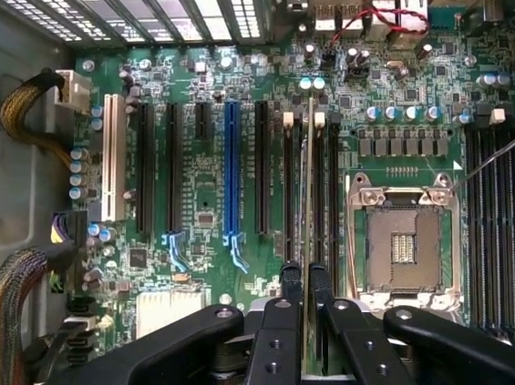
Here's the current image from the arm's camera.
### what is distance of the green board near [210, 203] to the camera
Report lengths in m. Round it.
0.25 m

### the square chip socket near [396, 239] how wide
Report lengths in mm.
48 mm

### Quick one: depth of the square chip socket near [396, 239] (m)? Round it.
0.24 m

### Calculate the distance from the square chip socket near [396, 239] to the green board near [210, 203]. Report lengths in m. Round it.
0.13 m

